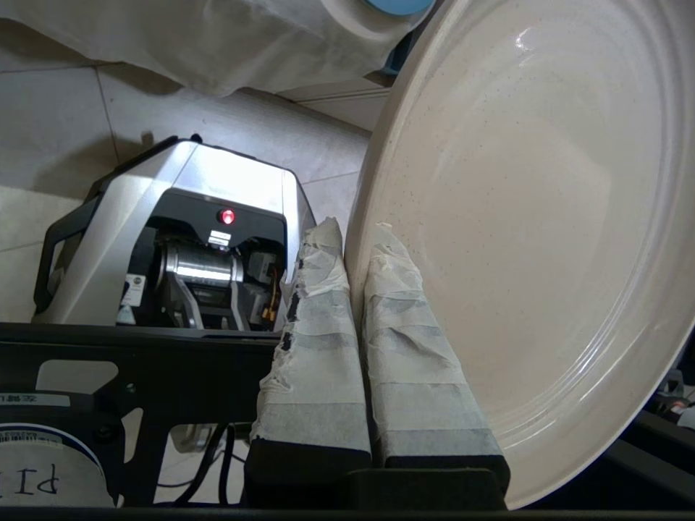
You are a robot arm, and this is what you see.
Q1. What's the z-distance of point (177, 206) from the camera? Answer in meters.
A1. approx. 0.838 meters

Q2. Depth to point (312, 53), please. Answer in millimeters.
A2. approx. 731 millimeters

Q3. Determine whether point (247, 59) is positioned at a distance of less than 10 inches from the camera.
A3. nope

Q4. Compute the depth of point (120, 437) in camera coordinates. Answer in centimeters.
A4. approx. 22.9 centimeters

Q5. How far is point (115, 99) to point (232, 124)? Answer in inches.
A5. approx. 10.3 inches

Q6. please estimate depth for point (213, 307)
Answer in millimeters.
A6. approx. 898 millimeters

